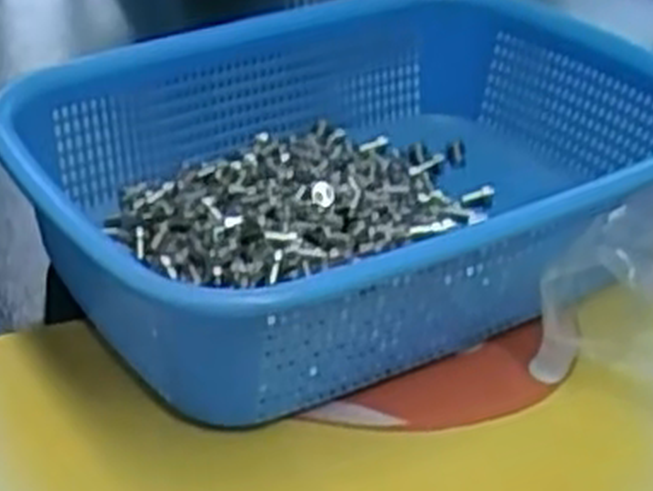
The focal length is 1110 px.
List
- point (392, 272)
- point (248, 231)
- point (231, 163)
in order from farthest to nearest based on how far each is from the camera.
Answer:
point (231, 163) → point (248, 231) → point (392, 272)

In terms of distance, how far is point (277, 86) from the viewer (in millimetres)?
544

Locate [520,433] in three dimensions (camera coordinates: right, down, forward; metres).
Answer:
(0.068, 0.066, 0.400)

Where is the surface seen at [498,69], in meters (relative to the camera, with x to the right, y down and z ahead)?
(0.086, -0.089, 0.568)

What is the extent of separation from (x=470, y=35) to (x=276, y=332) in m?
0.26

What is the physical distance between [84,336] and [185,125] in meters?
0.13

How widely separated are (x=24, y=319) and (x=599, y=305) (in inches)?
9.33

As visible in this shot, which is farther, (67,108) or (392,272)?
(67,108)

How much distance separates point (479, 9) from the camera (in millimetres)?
565

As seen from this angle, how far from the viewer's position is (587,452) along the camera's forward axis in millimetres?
392

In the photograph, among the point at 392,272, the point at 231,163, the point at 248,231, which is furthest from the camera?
the point at 231,163

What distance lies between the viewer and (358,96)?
56.6cm

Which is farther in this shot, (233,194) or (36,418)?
(233,194)

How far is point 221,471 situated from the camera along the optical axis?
37.8 centimetres

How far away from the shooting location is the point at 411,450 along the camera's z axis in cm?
39.2

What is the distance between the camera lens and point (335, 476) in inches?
14.91

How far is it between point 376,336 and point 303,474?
0.183 feet

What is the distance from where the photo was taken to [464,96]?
586 mm

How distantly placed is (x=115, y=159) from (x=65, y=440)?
17.5 cm

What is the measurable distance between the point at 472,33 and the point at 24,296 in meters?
0.26

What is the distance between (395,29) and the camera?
561mm

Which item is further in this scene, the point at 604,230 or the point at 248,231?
the point at 248,231

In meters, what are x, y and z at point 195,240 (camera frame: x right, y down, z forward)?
(-0.056, -0.002, 0.467)
